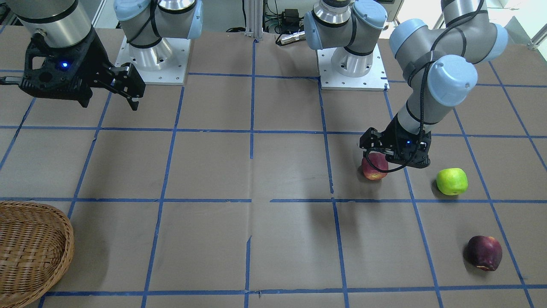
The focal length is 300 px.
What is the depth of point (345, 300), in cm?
73.8
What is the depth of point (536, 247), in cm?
82.6
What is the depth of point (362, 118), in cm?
102.5
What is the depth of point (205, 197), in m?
0.852
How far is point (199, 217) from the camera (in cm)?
82.6
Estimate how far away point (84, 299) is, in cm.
70.9
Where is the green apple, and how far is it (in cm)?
(450, 181), 84.0 cm
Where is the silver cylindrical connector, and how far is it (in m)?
(295, 37), 1.176 m
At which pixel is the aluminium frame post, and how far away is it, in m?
(253, 25), 1.149 m
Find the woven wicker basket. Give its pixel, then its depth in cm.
(37, 241), 75.2 cm
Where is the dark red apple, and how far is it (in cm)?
(485, 253), 74.6 cm
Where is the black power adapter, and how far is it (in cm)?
(289, 24), 222.4 cm
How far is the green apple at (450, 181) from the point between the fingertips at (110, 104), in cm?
86.9
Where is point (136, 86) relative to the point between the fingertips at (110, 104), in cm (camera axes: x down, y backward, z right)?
-2.1, 5.9, 7.7
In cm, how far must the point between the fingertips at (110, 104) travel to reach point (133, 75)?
10.9
